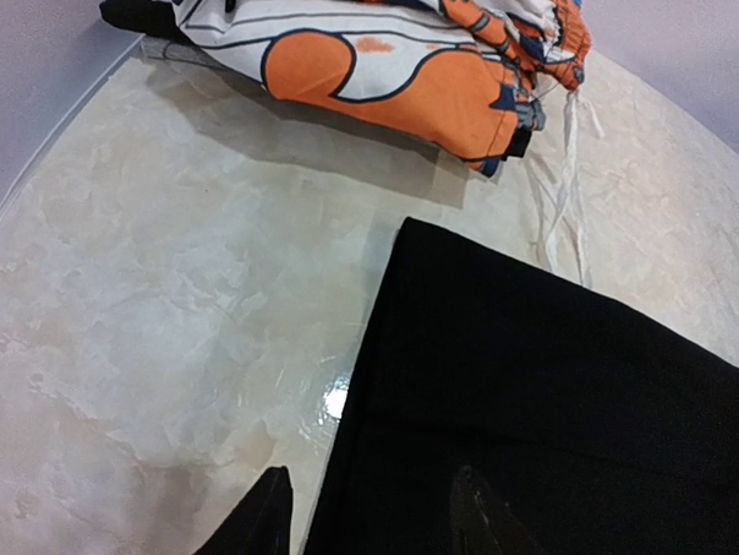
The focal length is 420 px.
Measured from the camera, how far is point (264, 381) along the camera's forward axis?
0.171 meters

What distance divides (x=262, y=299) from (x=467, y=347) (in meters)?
0.098

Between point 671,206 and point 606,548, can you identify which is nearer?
point 606,548

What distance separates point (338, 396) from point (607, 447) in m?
0.149

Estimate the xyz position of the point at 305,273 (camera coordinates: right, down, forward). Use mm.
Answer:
(-30, -2, 195)

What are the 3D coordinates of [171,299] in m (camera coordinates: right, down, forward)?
(-0.090, 0.010, 0.175)

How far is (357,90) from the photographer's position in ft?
0.577

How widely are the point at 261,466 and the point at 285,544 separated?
74 mm

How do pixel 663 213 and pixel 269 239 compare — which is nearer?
pixel 269 239

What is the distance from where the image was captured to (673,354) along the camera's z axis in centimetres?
22.5

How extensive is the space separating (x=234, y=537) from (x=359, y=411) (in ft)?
0.364

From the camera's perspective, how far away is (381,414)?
17.2 centimetres

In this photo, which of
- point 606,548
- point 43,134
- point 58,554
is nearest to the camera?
point 58,554

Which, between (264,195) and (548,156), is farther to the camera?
(548,156)

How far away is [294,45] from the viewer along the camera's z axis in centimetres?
16.5

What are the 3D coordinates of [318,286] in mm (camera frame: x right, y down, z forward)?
(-24, 4, 194)

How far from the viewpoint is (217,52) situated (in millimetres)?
169

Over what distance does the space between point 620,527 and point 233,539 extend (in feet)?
0.703

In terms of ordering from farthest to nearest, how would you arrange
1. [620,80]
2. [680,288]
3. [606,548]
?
[620,80] → [680,288] → [606,548]

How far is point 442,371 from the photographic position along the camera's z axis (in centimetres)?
18.5

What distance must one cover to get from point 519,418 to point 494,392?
18 mm

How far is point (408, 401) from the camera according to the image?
0.580 ft

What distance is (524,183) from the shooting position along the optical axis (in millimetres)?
255
